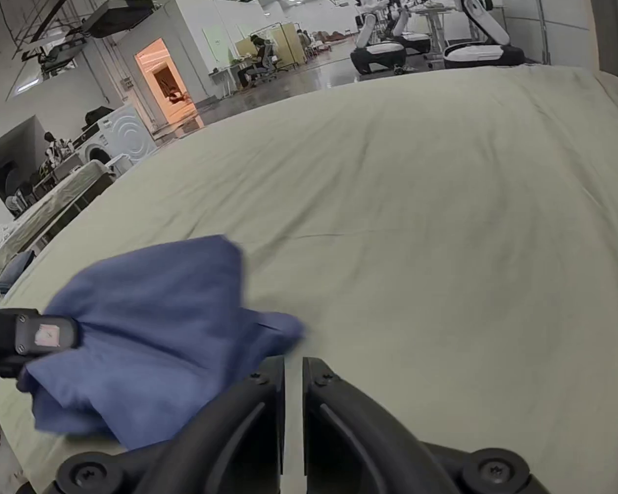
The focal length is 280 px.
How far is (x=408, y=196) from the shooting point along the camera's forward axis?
0.908 feet

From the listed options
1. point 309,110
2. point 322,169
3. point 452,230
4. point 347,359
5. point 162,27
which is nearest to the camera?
point 347,359

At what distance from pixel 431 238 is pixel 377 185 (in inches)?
4.36

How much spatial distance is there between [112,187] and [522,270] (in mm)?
1221

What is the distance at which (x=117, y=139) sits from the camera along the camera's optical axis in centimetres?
213.1

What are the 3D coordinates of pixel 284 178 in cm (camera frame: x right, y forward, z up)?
(-3.6, 39.7, 10.0)

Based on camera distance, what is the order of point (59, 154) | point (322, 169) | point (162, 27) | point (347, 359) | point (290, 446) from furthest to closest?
1. point (162, 27)
2. point (59, 154)
3. point (322, 169)
4. point (347, 359)
5. point (290, 446)

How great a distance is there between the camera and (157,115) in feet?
21.464

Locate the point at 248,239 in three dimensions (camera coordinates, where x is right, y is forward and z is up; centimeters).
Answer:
(-6.8, 30.6, 0.8)

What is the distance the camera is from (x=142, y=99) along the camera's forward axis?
619.0cm

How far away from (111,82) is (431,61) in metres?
7.357

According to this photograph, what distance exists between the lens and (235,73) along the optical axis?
603.7 centimetres

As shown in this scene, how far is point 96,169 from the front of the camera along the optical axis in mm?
1625

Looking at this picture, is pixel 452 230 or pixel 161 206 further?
pixel 161 206

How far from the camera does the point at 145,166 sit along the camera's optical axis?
3.009ft

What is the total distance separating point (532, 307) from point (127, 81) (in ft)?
28.809

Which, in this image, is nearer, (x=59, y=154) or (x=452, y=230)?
(x=452, y=230)

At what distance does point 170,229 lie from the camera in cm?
39.6

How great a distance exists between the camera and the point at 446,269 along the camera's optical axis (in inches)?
7.81

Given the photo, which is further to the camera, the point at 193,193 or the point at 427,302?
the point at 193,193

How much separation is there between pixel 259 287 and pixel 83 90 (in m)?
8.401

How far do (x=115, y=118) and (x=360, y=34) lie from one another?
3097 millimetres

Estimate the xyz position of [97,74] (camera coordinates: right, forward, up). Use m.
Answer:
(-5.520, 4.983, 4.610)
